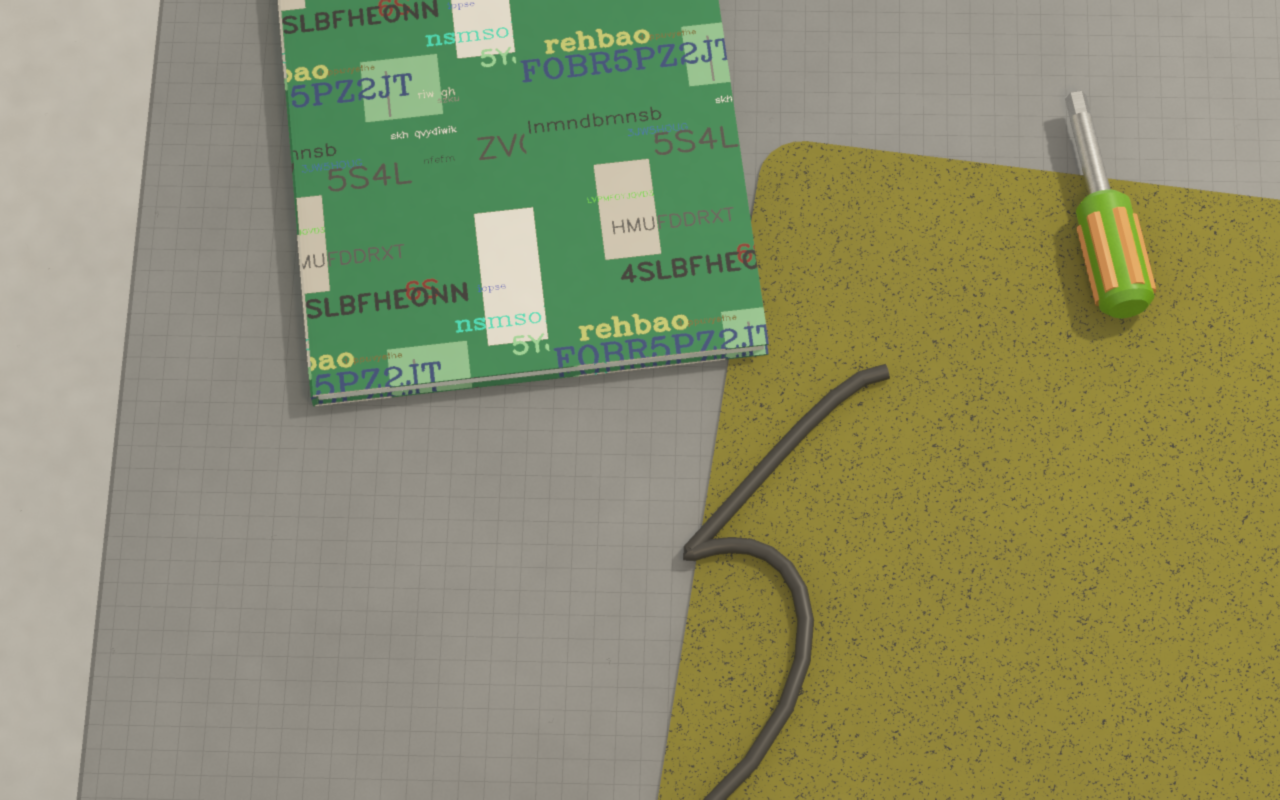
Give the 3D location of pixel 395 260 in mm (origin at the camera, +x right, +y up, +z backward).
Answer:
(-92, 53, -1343)

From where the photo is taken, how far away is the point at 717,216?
1348 mm

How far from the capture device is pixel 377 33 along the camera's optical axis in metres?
1.387

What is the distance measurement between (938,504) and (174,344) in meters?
0.293

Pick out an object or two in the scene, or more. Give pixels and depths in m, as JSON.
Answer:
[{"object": "screwdriver", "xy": [1108, 227], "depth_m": 1.328}]

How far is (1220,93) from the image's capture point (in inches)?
54.26

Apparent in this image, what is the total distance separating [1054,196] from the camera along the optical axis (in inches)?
53.50

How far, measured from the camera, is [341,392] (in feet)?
4.331

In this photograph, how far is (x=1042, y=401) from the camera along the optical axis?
1.322 m

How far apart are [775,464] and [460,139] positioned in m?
0.180

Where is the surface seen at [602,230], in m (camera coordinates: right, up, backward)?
(-0.014, 0.064, -1.347)

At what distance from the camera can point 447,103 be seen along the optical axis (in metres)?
1.372

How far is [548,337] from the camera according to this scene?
1.328 meters

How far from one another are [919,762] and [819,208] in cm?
22.6

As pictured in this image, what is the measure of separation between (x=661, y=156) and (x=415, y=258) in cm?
10.2
